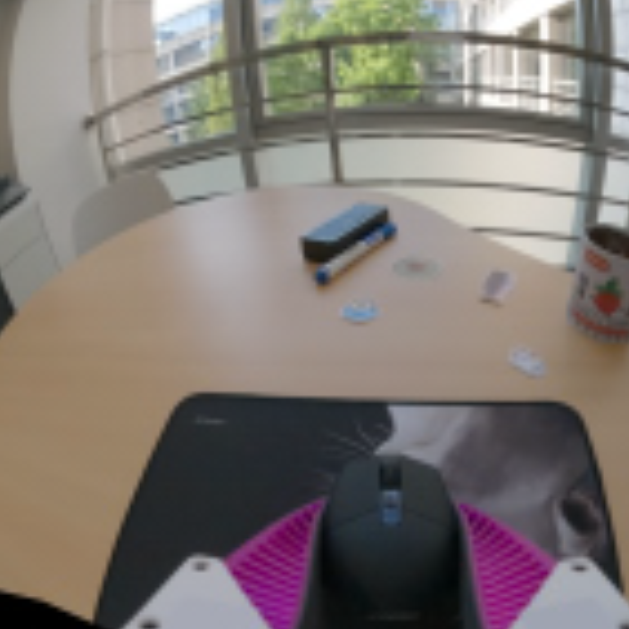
In the depth comparison of pixel (363, 269) and pixel (394, 368), the closer one is pixel (394, 368).
A string stretched from pixel (122, 582) to pixel (207, 149) would measure one hundred ninety-one centimetres.
The distance from pixel (519, 118) to pixel (394, 368) is one hundred fifty-one centimetres.
Measured in 3D, the distance from pixel (613, 345) to pixel (296, 140) is one hundred fifty-nine centimetres.
